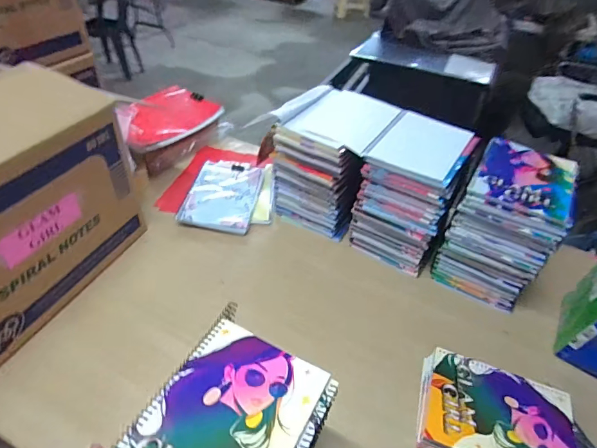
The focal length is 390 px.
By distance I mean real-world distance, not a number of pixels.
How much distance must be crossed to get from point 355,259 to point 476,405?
0.37 meters

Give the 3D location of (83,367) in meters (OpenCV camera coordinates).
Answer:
(-0.342, 0.228, 0.619)

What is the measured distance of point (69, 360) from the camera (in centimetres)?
62.4

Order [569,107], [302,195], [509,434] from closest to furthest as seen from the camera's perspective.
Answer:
[509,434]
[302,195]
[569,107]

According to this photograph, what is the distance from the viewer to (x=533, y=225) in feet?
2.06

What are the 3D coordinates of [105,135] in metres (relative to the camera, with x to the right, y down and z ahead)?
(-0.333, -0.153, 0.670)

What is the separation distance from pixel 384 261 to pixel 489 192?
260 mm

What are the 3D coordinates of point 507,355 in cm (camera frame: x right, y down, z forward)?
(38.6, 24.3, 71.6)

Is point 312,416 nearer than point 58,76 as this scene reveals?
Yes

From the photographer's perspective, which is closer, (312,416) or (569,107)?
(312,416)

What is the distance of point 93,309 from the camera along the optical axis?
0.70 metres

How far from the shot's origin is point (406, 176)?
696 mm

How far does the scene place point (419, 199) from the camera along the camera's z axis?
2.318ft

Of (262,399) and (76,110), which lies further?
(76,110)

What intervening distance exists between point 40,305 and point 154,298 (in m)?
0.18

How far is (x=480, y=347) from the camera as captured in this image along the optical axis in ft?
2.40

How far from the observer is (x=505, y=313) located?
757 mm

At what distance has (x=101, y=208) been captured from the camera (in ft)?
2.35

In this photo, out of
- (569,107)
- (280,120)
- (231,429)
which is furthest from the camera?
(569,107)

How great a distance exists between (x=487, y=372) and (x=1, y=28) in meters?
1.31

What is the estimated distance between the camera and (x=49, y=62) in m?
1.11

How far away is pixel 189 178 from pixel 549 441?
0.90m

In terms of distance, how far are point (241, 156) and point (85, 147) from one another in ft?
1.65
